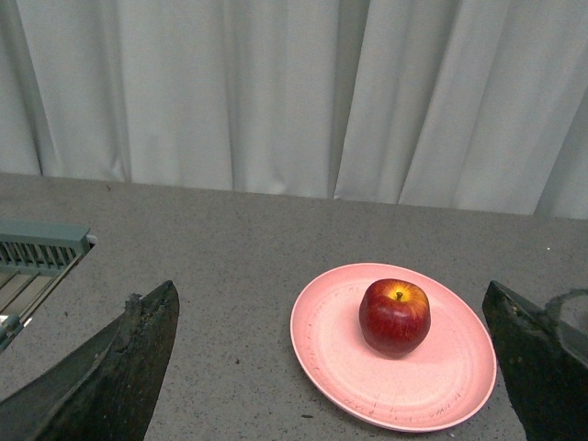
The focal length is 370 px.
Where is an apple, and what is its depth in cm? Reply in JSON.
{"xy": [395, 317], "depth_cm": 37.4}
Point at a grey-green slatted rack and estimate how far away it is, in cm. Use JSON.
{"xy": [41, 249], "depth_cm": 59.6}
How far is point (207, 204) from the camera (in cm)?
68.3
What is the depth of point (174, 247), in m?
0.571
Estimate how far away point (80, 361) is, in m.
0.068
